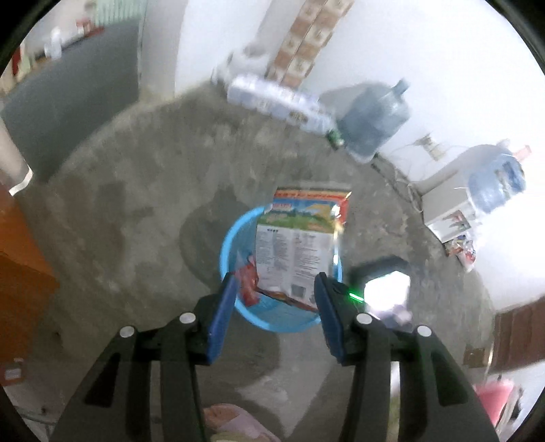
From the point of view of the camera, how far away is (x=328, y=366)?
555mm

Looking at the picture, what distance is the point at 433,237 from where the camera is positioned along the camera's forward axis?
1054 mm

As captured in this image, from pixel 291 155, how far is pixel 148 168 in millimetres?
557

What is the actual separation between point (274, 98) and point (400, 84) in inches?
24.06

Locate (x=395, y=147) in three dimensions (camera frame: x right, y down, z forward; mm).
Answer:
(737, -498, 1042)

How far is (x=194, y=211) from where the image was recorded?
0.602m

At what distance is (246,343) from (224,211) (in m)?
0.394

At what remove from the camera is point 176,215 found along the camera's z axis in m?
0.578

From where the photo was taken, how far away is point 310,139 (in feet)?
3.028

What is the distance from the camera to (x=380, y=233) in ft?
2.805

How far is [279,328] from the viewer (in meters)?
0.346

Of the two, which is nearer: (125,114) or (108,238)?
(108,238)

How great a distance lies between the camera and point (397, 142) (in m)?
1.010

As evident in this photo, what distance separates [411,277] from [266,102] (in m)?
1.071

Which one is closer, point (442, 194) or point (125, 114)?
point (125, 114)

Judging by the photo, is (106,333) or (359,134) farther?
(359,134)

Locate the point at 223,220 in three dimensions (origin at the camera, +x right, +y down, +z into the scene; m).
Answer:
(-0.149, -0.028, 0.626)
